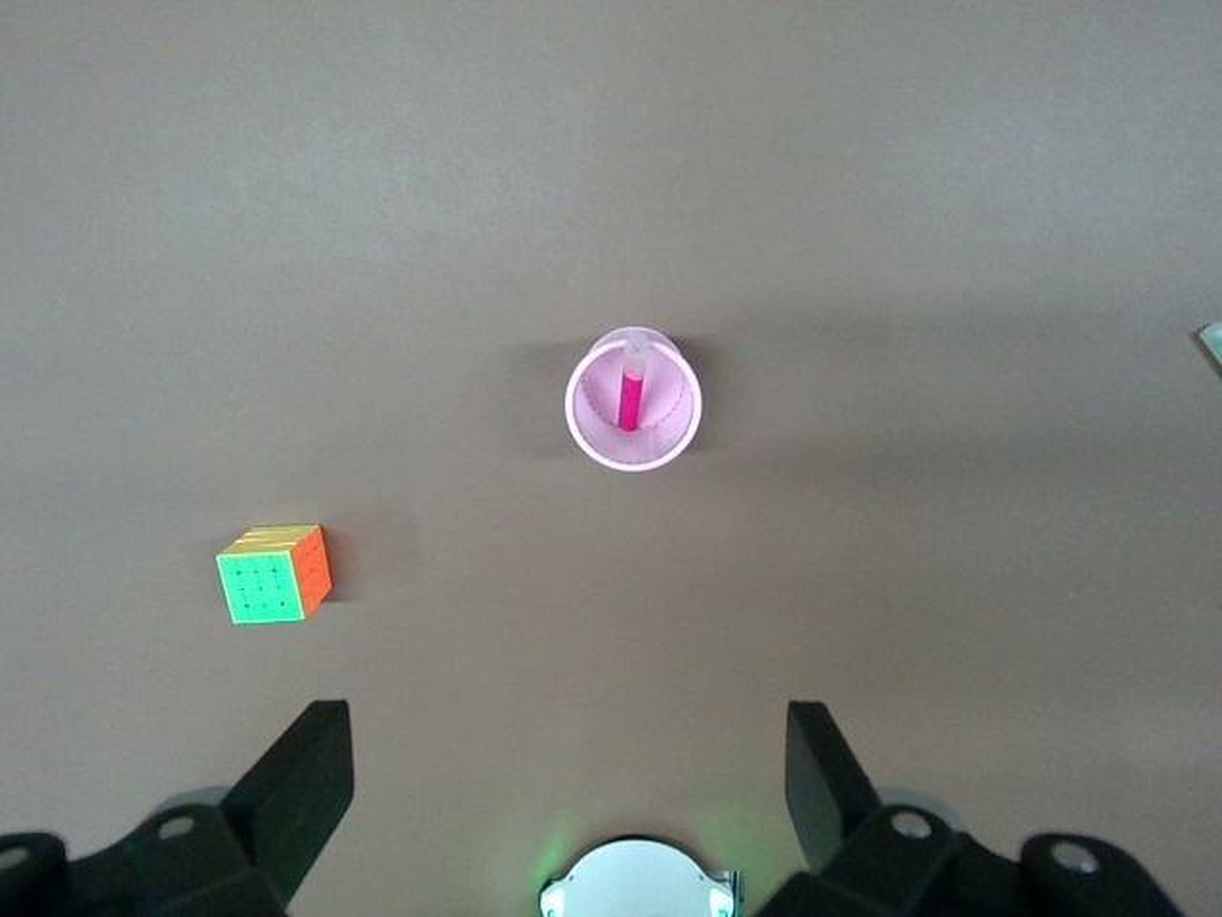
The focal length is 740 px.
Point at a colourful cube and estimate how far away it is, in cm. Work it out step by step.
Position in the image: (273, 572)
Edges: (270, 528), (279, 621)
Apparent size = √((279 − 270)² + (621 − 528)²) = 93 px
Actual size ≈ 7.8 cm
Distance from the camera = focal length × actual size / apparent size = 740 × 7.8 / 93 = 62.1 cm
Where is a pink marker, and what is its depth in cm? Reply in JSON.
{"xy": [638, 344], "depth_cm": 47.6}
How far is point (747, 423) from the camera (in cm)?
59.3
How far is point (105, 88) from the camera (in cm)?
53.0
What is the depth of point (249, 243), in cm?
56.0
